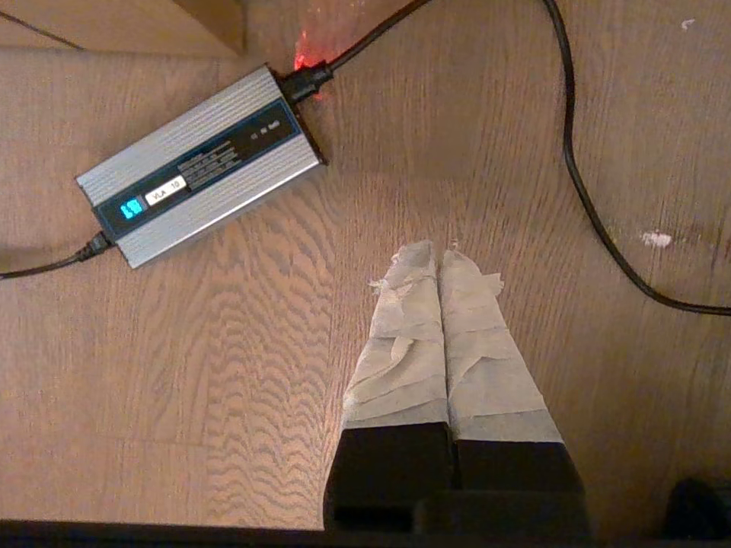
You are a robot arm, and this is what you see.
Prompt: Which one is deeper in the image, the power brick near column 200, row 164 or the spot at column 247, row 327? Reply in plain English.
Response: The spot at column 247, row 327 is the farther one.

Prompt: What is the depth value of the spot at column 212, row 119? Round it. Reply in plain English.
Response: Depth: 0.46 m.

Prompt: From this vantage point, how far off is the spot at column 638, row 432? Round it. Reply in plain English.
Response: 0.54 m or so.

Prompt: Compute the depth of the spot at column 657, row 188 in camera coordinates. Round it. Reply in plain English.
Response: Close to 0.50 m.

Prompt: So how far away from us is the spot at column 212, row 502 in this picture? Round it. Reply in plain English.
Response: It's roughly 0.59 m from the lens.

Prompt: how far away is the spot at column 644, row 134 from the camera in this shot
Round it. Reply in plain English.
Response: I'd say 0.49 m.

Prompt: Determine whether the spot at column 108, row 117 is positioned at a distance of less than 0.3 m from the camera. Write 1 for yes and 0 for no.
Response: 0

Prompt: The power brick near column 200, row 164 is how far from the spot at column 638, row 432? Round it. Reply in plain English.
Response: The distance is about 0.54 m.

